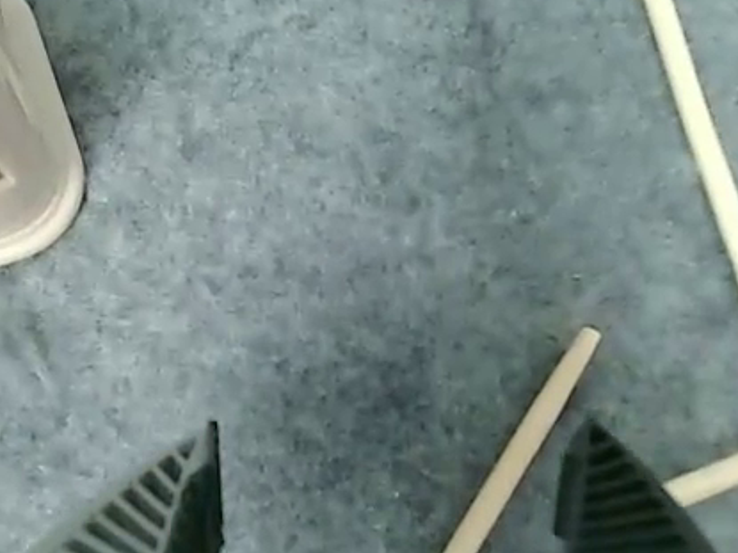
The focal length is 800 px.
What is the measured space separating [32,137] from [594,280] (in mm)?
115

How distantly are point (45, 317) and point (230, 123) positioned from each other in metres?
0.06

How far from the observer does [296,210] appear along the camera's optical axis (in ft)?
0.56

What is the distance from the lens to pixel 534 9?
18.3 cm

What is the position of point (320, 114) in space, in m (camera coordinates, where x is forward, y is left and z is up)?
(0.175, 0.010, 0.035)

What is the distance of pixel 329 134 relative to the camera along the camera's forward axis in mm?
175

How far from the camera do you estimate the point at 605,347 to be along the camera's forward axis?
17.0cm

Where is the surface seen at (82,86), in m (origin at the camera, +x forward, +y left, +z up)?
(0.173, 0.062, 0.042)

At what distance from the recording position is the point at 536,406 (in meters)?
0.17

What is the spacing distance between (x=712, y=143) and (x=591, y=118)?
0.03m

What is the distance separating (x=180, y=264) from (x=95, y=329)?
0.88 inches

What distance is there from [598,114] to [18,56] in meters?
0.12

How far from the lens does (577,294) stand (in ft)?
0.56

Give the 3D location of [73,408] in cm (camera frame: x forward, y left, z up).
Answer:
(16.1, 6.1, -2.7)

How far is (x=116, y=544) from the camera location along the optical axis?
3.72 inches

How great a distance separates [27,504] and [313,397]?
0.203 ft

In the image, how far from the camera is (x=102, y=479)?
15.9 centimetres

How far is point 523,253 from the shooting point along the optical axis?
173 millimetres
